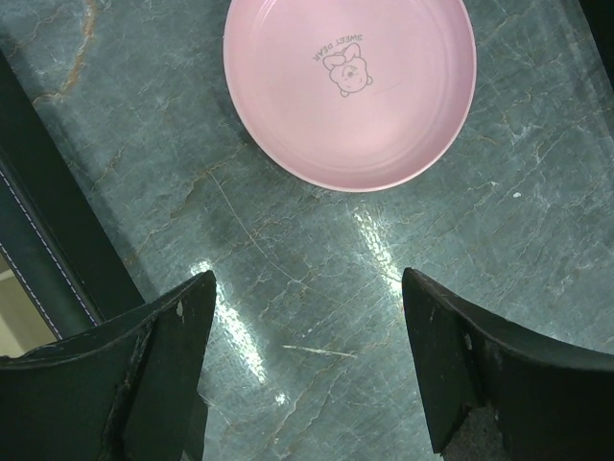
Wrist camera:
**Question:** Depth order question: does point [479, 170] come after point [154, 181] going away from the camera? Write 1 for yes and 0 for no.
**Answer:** 1

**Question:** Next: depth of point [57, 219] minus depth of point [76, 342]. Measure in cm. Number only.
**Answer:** 14.7

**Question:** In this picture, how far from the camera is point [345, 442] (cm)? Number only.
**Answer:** 34.1

